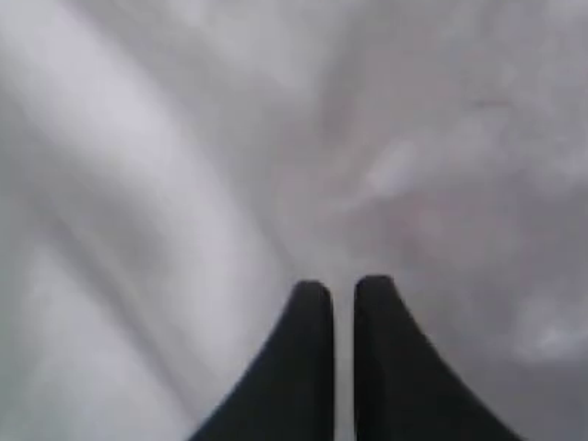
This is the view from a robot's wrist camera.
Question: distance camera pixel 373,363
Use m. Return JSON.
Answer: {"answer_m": 0.091}

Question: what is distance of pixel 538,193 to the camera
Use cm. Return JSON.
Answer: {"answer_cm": 16.5}

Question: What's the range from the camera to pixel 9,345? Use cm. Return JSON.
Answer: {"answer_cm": 18.6}

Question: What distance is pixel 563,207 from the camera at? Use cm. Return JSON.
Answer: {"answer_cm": 16.4}

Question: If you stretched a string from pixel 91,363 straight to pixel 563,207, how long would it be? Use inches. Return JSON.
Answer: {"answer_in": 4.6}

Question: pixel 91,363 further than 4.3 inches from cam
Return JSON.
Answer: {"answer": true}

